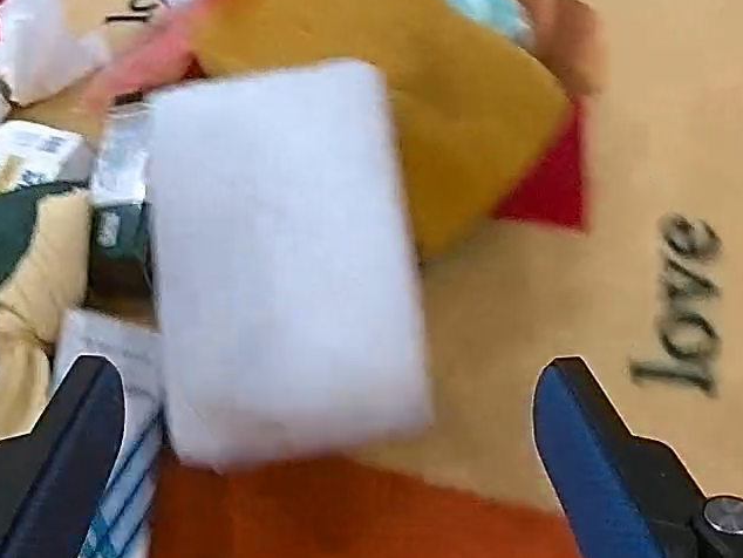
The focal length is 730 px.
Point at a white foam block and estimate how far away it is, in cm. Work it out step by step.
Pixel: (288, 297)
Edges: (263, 74), (304, 455)
Span in pixels = √((304 − 263)² + (455 − 74)²) = 383 px
Physical span ≈ 8.5 cm
Distance from the camera = focal length × physical span / span in pixels = 730 × 8.5 / 383 = 16.2 cm
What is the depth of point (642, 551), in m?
0.07
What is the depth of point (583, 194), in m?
0.21
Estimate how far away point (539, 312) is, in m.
0.19
